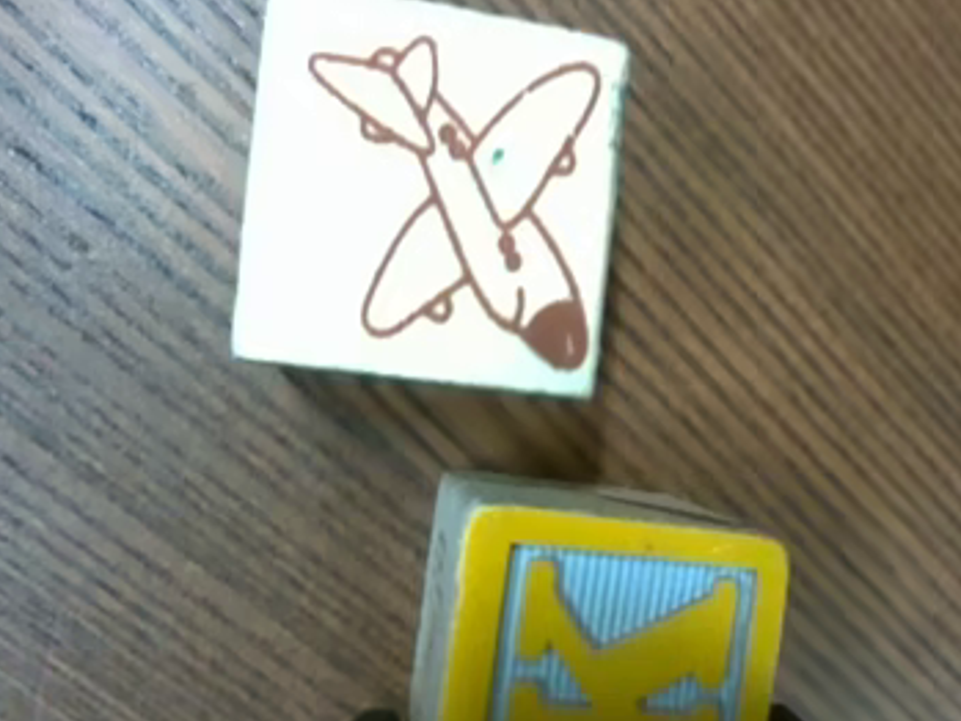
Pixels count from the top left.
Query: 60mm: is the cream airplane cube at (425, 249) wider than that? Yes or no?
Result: no
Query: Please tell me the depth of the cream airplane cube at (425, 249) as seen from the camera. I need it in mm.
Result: approximately 72mm
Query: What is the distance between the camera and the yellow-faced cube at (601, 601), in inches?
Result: approximately 3.1in
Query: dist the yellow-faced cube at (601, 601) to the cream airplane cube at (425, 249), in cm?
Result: approximately 3.3cm
